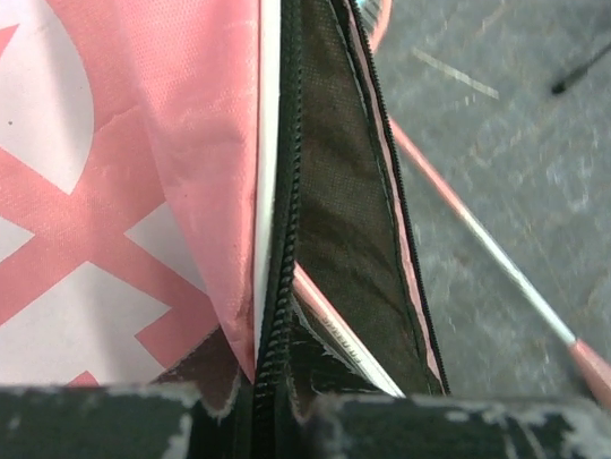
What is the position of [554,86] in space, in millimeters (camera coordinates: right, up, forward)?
(183, 105, 373)

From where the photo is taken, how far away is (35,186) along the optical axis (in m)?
0.176

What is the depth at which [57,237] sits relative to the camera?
0.176 m

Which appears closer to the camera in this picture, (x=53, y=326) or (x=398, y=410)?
(x=398, y=410)

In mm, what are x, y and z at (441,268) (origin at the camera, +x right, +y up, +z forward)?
(81, -23, 299)

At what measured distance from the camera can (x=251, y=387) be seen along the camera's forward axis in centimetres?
8.0

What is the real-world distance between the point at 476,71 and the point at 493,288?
0.153 metres

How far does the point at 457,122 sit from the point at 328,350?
273 millimetres

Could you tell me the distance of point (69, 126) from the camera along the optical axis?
0.574ft

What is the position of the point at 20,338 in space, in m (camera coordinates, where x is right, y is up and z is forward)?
(-0.105, -0.040, 0.171)

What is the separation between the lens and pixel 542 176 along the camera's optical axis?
0.345 meters

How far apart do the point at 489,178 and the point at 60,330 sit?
272 millimetres

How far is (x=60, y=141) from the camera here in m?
0.176

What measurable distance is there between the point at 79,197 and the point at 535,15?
369 mm

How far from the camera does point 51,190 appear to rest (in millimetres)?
176

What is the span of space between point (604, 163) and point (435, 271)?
173mm

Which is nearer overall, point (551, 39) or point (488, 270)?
point (488, 270)

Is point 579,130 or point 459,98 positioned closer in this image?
point 459,98

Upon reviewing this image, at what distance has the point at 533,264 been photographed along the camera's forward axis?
1.058 ft

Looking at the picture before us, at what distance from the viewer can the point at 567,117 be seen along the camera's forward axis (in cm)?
36.8

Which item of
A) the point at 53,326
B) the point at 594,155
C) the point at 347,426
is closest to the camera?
the point at 347,426

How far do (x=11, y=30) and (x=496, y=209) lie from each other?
0.283 meters

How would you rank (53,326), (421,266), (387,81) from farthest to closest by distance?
1. (387,81)
2. (421,266)
3. (53,326)
